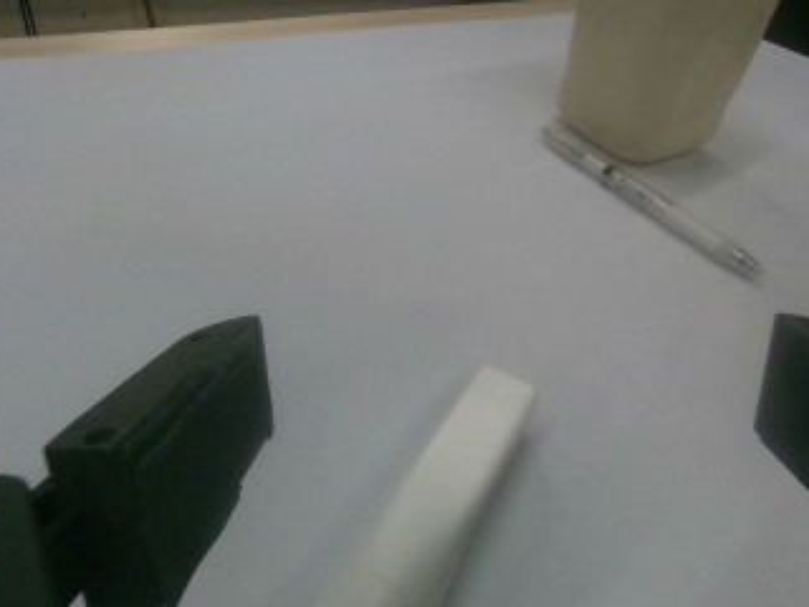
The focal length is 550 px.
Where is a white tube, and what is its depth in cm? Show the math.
Position in the image: (398, 572)
Edge pixels: (405, 483), (471, 530)
Size in the image = sqrt((471 - 405)^2 + (530 - 483)^2) = 81 px
True size ≈ 1.9 cm
Distance from the camera = focal length * true size / size in the image = 550 * 1.9 / 81 = 12.9 cm
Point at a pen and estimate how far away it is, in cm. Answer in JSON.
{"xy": [615, 178], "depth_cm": 29.1}
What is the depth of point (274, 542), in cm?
14.3
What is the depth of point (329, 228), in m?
0.24
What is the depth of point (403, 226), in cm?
24.9
